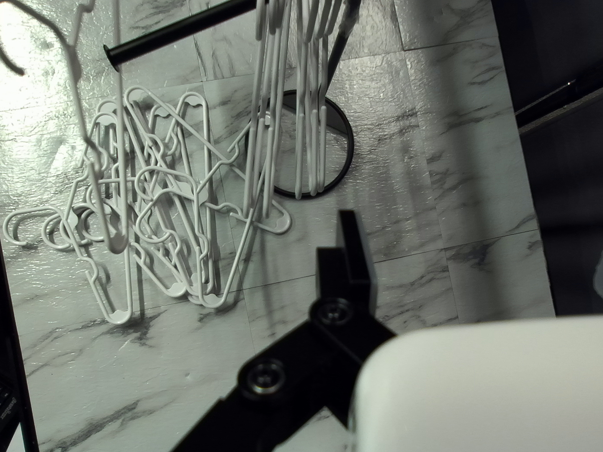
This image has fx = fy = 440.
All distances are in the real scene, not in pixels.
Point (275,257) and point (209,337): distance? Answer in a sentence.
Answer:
The Euclidean distance from point (275,257) to point (209,337) measures 14.7 centimetres.
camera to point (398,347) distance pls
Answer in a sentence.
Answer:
Looking through the camera, point (398,347) is about 7.5 centimetres away.
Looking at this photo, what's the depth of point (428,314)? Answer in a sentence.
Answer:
The range from the camera to point (428,314) is 66.3 centimetres.
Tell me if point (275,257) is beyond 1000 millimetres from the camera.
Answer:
Nope
